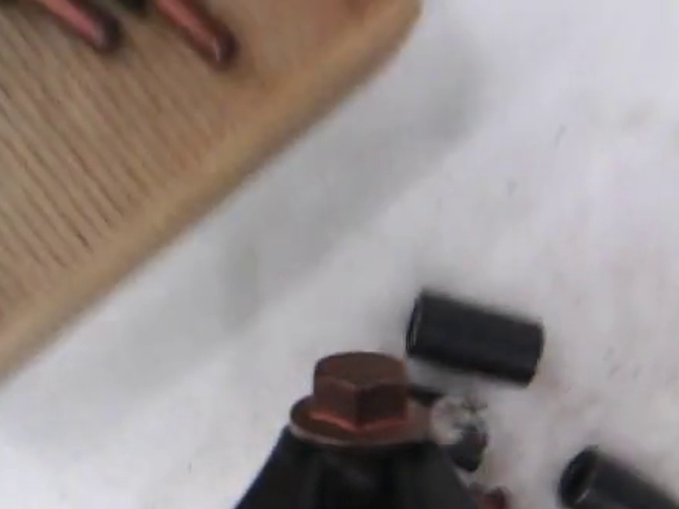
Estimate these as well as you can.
The maximum extent of the black cylindrical sleeves near (474,337) is roughly 4cm.
Looking through the camera, the rusty hex-head steel bolt near (358,394) is about 10cm away.
The straight-line distance between the rusty hex-head steel bolt near (358,394) and the black cylindrical sleeves near (474,337) is 13cm.
